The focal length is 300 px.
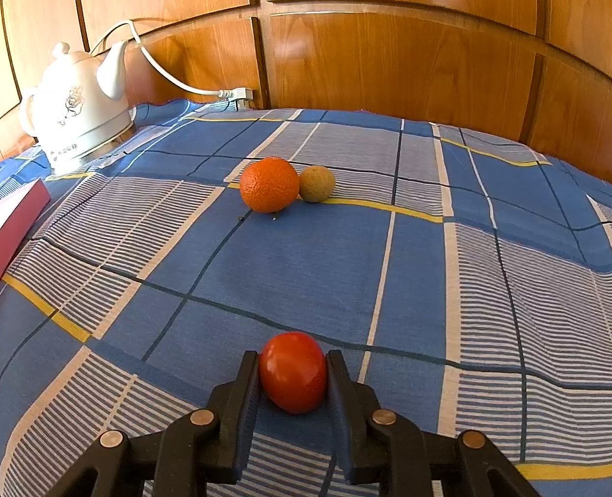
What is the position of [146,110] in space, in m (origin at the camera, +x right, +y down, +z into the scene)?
(-0.288, -0.263, 0.458)

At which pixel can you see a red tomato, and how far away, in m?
[292,370], 0.099 m

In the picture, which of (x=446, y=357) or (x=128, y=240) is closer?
(x=446, y=357)

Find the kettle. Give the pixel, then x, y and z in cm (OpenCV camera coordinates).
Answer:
(76, 109), at (-29.2, -19.3, 27.7)

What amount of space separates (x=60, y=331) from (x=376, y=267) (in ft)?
0.612

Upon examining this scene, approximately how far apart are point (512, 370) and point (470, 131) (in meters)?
0.332

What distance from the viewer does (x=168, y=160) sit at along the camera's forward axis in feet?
0.914

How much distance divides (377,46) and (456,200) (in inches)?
10.13

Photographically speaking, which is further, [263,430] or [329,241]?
[329,241]

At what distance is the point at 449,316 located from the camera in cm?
13.6

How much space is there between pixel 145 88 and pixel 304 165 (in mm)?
420

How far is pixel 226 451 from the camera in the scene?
0.062 m

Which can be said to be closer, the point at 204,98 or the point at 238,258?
the point at 238,258

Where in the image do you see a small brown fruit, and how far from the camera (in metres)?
(315,182), 0.203 metres

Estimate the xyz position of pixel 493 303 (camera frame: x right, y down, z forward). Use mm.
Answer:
(103, 27, 140)

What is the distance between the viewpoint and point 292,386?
9.7 cm

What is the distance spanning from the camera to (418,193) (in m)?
0.218

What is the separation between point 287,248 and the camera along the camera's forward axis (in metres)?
0.175

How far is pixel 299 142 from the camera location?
29.3 centimetres

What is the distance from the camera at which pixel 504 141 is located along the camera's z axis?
0.320 m
